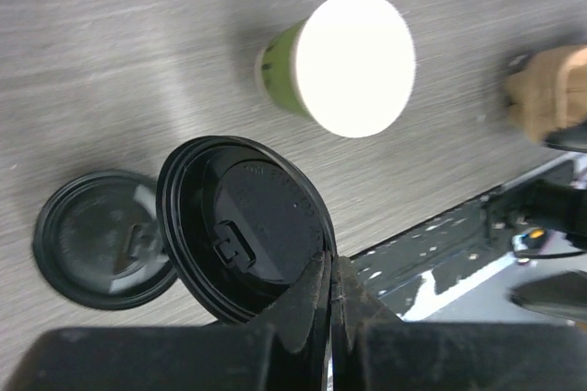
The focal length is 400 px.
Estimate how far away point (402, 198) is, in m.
0.45
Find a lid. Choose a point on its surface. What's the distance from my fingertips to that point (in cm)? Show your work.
Where the fingertips would meet: at (329, 257), depth ≈ 14.9 cm
Lid: at (101, 257), depth ≈ 26.2 cm
Ahead = object depth - fingertip depth = 26.2 - 14.9 = 11.3 cm
Right of the fingertips ≈ -15.3 cm
Down from the fingertips ≈ 1.4 cm
Straight-line distance = √(ahead² + right² + down²) = √(11.3² + (-15.3)² + 1.4²) = 19.1 cm
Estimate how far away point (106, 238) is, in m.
0.26
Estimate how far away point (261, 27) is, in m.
0.32
